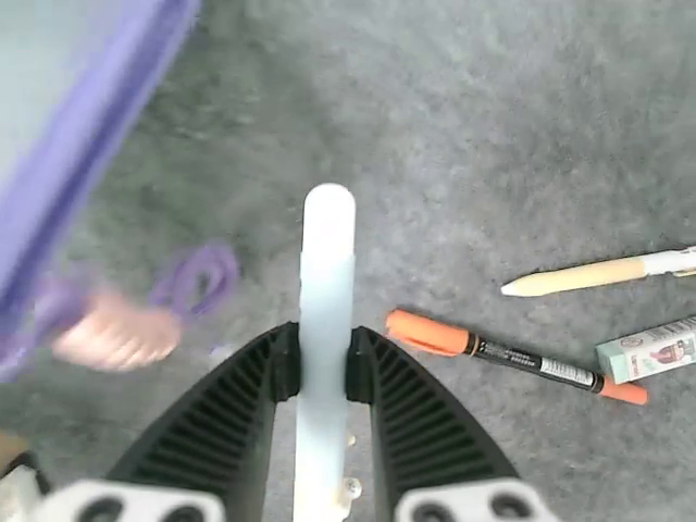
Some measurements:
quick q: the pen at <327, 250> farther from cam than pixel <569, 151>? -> No
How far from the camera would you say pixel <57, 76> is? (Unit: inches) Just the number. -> 9.0
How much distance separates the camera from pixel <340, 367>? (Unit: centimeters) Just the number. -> 12.8
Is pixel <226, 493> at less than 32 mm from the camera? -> No
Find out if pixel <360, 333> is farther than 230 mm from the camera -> No
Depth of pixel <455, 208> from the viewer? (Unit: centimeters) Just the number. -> 24.3
